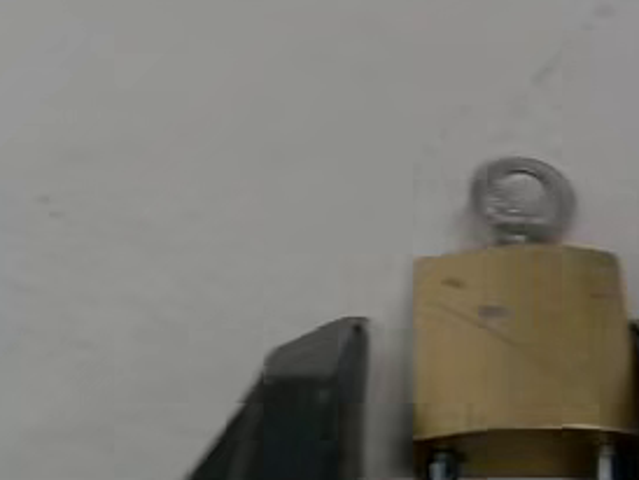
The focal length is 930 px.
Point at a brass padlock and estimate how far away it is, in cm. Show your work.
Pixel: (523, 385)
Edge pixels: (413, 397), (633, 397)
Apparent size = 633 - 413 = 220 px
Physical size ≈ 2.4 cm
Distance from the camera = focal length * physical size / apparent size = 930 * 2.4 / 220 = 10.1 cm
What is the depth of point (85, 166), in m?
0.121
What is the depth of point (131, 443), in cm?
9.9
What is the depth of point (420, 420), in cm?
9.7
